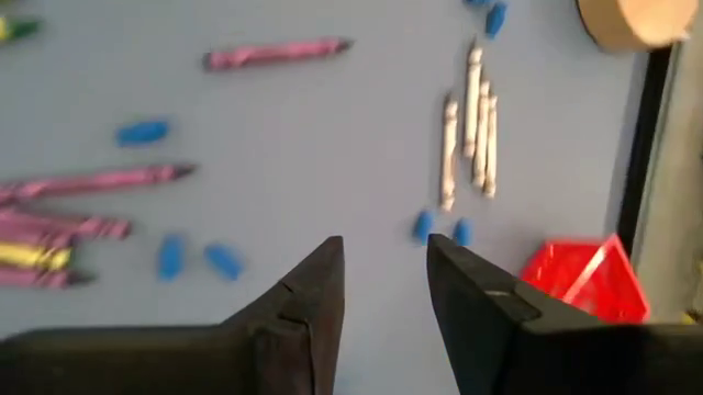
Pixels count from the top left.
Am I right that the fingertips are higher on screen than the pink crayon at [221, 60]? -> No.
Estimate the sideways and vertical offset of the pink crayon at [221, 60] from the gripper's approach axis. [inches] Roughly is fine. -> 3 inches to the left / 2 inches up.
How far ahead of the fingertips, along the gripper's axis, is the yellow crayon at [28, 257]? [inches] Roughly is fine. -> 2 inches.
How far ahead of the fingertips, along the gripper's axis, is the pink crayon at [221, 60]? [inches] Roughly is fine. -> 5 inches.
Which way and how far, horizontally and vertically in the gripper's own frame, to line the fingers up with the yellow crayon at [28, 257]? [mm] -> 170 millimeters to the left / 33 millimeters down.
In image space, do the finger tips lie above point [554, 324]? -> Yes.
